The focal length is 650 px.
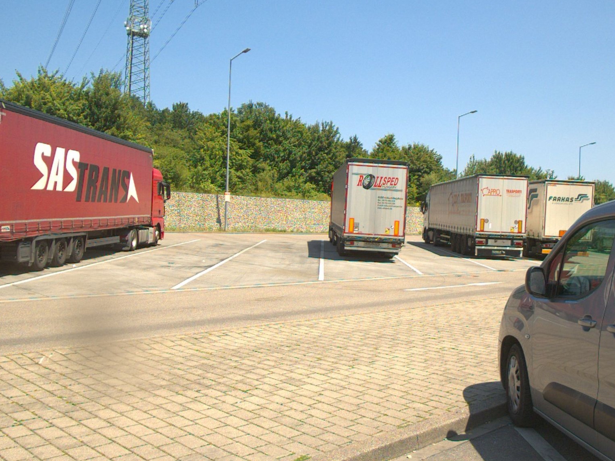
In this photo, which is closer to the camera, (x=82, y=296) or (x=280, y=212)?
(x=82, y=296)

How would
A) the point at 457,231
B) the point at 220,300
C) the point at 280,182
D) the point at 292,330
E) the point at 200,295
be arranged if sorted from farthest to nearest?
1. the point at 280,182
2. the point at 457,231
3. the point at 200,295
4. the point at 220,300
5. the point at 292,330

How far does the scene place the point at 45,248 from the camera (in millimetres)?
18096

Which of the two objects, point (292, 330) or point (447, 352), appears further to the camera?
point (292, 330)

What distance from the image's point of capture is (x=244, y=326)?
868cm

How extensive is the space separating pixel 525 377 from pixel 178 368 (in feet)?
10.7

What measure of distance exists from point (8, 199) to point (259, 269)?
8.00m

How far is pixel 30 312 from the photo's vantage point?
36.4 ft

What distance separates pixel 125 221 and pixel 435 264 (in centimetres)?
1230

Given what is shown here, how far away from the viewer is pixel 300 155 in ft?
191

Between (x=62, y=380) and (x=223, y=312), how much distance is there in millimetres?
5567

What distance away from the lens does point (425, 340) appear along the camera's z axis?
8.25 metres

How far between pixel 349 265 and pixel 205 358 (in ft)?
59.3

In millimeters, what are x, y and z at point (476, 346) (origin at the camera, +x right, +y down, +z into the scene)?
(2060, 1354, 7894)

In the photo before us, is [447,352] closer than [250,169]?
Yes

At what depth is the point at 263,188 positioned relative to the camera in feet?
174

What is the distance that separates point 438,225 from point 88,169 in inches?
1005

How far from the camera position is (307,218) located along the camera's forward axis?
5482cm

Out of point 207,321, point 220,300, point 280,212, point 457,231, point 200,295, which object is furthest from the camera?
point 280,212

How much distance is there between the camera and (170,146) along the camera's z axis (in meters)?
54.8

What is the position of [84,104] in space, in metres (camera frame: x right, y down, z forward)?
(-14.64, -7.92, 43.61)

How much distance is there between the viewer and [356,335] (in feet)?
27.7

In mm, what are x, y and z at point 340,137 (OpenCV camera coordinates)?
(3202, -8740, 63963)
